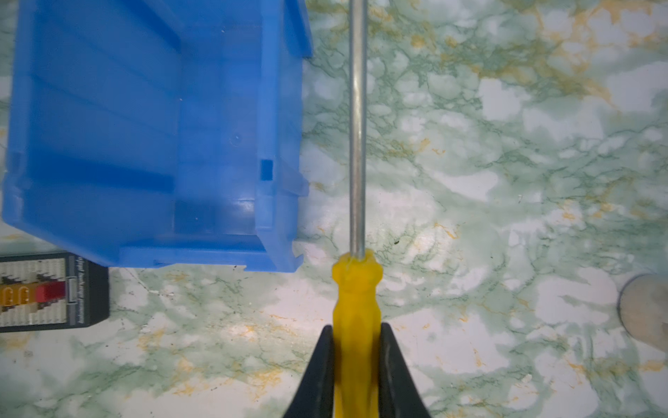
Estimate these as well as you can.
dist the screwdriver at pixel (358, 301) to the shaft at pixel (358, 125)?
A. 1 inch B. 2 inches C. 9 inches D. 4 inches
B. 2 inches

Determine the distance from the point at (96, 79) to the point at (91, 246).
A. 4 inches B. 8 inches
A. 4 inches

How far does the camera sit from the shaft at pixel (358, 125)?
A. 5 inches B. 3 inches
B. 3 inches

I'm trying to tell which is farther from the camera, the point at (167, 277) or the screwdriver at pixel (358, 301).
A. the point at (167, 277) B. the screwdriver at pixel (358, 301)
A. the point at (167, 277)

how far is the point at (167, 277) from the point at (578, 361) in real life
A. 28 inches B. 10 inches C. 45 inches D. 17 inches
D. 17 inches

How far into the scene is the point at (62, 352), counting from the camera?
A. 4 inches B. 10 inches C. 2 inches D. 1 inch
B. 10 inches

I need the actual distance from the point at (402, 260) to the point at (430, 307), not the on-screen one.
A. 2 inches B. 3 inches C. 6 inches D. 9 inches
A. 2 inches

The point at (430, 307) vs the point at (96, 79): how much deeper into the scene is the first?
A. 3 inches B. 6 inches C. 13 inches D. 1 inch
A. 3 inches

